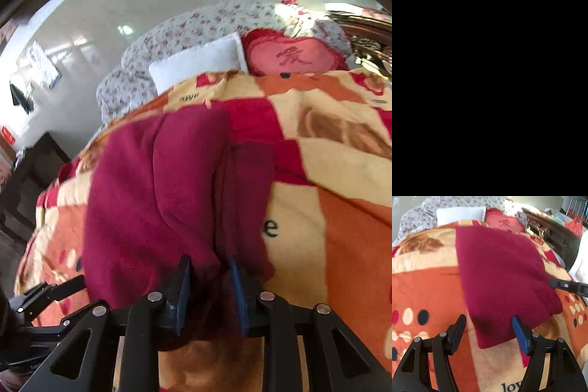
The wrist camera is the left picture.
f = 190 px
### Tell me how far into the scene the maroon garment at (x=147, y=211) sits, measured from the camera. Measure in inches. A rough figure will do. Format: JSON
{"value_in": 6}

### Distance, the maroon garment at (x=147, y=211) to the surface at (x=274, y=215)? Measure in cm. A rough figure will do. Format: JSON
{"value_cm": 12}

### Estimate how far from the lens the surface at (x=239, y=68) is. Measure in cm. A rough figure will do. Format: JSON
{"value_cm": 59}

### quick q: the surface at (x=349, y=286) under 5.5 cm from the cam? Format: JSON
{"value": false}

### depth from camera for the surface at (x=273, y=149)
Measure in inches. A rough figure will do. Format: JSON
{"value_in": 8}

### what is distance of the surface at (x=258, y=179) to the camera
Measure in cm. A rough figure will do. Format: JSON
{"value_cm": 17}

